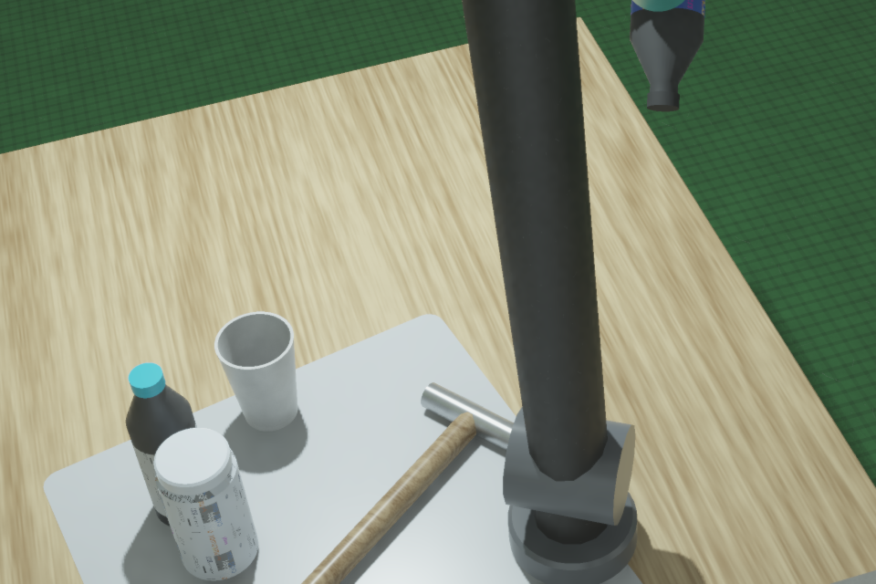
**What's the distance from my viewpoint to the bottle at pixel (x=666, y=47) in cm? Just the number.**
143

**What's the range from the camera to the hammer at pixel (x=414, y=477) in cm? Just the number.**
144

**Work out how far the point at (x=578, y=269) is from the camera's viewpoint. (Unit: cm) Just the number.**
109

**Of the jar at pixel (x=205, y=504) and the point at (x=35, y=249), which is a longer way from the camera?**
point at (x=35, y=249)

